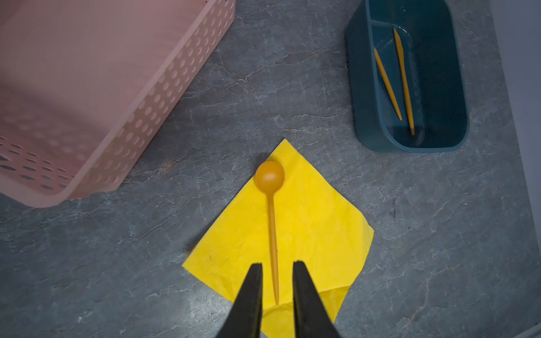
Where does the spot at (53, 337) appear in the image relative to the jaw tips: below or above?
Below
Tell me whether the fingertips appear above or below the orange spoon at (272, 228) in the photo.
Below
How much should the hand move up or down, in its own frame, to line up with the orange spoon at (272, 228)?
Down 3.8 inches
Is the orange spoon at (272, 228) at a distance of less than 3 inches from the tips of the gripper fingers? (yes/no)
No
